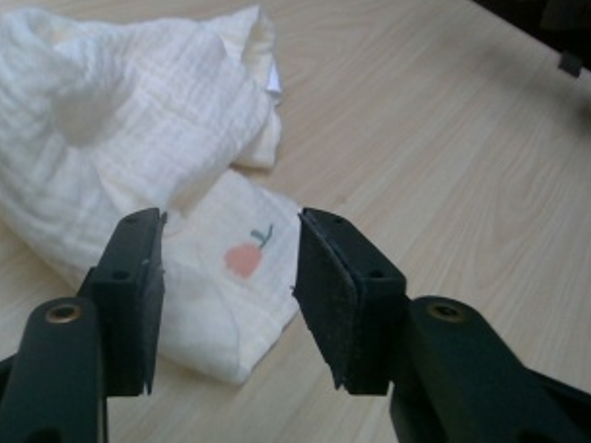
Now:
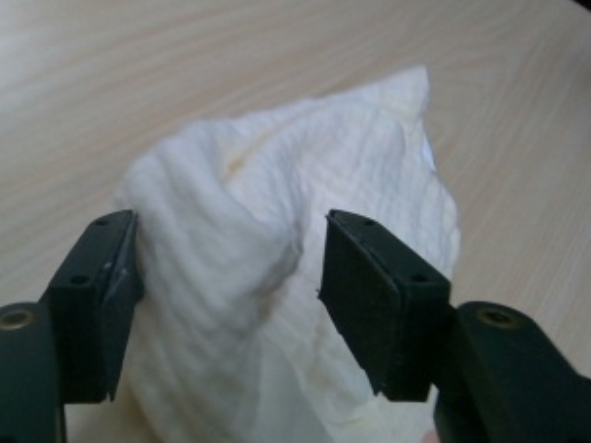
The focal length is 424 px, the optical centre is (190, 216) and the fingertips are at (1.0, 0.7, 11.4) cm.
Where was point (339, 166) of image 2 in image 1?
[161, 59]
